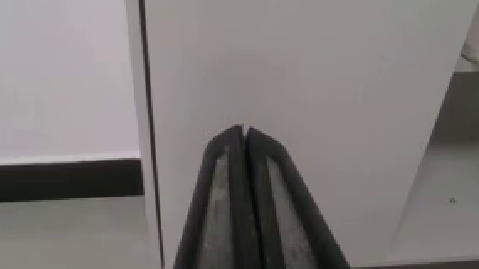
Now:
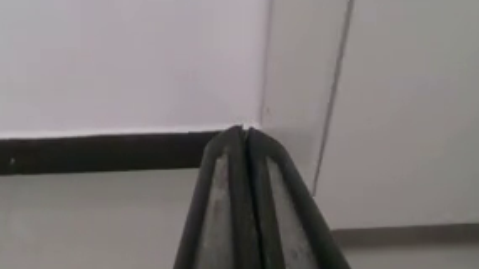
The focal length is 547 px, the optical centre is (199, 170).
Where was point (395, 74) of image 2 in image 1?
[208, 118]
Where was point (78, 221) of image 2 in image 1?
out of view
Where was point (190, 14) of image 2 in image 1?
[52, 40]
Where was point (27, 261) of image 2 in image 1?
out of view
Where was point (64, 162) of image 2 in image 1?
out of view
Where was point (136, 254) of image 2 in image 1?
out of view
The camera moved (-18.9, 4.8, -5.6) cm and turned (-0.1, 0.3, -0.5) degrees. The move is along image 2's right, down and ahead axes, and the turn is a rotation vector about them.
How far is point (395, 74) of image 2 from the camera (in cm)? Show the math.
Same point in image 1: (208, 118)
Lens distortion: small
Without the rotation = (208, 118) rotated by (0.1, -0.3, 0.5) degrees = (206, 117)
Shift in x = 206 − 395 = -189 px
Pixels from centre = 206 − 199 = 7 px
Depth = (focal length × move right − pixels from centre × move ahead) / shift = (547 × (-18.9) − 7 × (-5.6)) / (-189) = (-10338.3 − (-39.2)) / (-189) = -10299.1 / (-189) = 54.5 cm
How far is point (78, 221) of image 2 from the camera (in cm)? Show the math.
Same point in image 1: out of view, so can't triangulate
Estimated depth ≈ 87.8 cm
